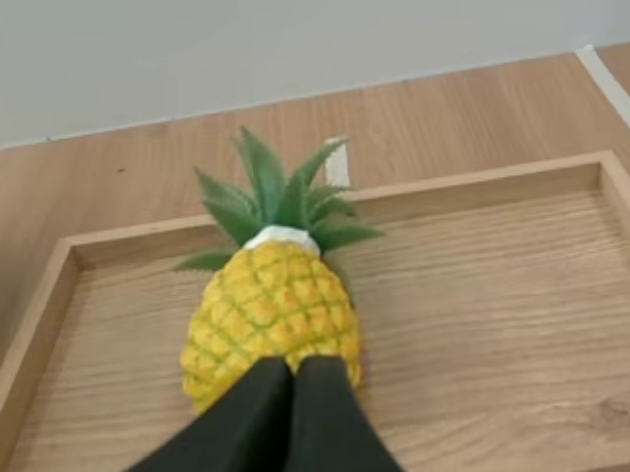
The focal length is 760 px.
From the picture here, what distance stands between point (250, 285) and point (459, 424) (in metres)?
0.084

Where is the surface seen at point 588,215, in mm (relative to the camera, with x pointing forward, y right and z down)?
(321, 119, -9)

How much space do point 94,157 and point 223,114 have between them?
82 mm

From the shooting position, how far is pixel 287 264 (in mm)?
250

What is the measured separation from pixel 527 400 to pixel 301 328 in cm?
8.5

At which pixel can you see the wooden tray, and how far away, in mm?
[615,459], 214 mm

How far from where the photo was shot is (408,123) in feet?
1.414

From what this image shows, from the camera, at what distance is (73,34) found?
0.455 m

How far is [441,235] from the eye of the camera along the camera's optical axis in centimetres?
33.2

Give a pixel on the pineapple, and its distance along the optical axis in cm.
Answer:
(274, 303), 23.6 cm

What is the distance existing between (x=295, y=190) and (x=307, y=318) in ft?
0.243

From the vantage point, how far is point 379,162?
40.3 centimetres

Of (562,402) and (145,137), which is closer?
(562,402)

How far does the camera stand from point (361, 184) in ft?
1.286

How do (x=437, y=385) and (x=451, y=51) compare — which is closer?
(x=437, y=385)

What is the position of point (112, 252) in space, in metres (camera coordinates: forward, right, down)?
(0.359, -0.093, 0.007)

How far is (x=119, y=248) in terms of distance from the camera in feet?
1.173

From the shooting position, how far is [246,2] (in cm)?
44.4
